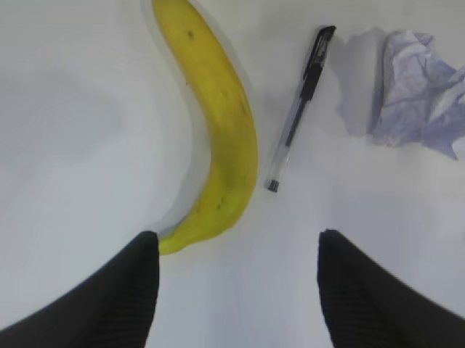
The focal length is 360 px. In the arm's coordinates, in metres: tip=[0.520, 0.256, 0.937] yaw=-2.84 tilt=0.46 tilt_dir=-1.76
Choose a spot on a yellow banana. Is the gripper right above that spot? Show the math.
Yellow banana: pixel (212, 77)
Going straight down, the gripper lands at: (191, 212)
Gap right in the picture ≈ 0.013 m
Gap up in the picture ≈ 0.098 m
Picture right, in the arm's axes = (cos(yaw), sin(yaw)) = (cos(-2.84), sin(-2.84)) = (-0.955, -0.297)
Picture up, in the arm's axes = (-sin(yaw), cos(yaw)) = (0.297, -0.955)
Move = gap right × picture right + gap up × picture up = 0.013 × (-0.955, -0.297) + 0.098 × (0.297, -0.955) = (0.017, -0.097) m
Target = tip + move = (0.520, 0.256) + (0.017, -0.097) = (0.537, 0.159) m
Length of the move = √(0.017² + (-0.097)²) = 0.098 m
Lined up (within 0.02 m)? 0.098 ≥ 0.02, so no
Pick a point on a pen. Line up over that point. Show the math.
Pen: pixel (314, 69)
Going straight down, the gripper lands at: (191, 212)
Gap right in the picture ≈ 0.105 m
Gap up in the picture ≈ 0.118 m
Picture right, in the arm's axes = (cos(yaw), sin(yaw)) = (cos(-2.84), sin(-2.84)) = (-0.955, -0.297)
Picture up, in the arm's axes = (-sin(yaw), cos(yaw)) = (0.297, -0.955)
Move = gap right × picture right + gap up × picture up = 0.105 × (-0.955, -0.297) + 0.118 × (0.297, -0.955) = (-0.065, -0.144) m
Target = tip + move = (0.520, 0.256) + (-0.065, -0.144) = (0.455, 0.112) m
Length of the move = √((-0.065)² + (-0.144)²) = 0.158 m
Lined up to begin with (within 0.02 m)? 0.158 ≥ 0.02, so no
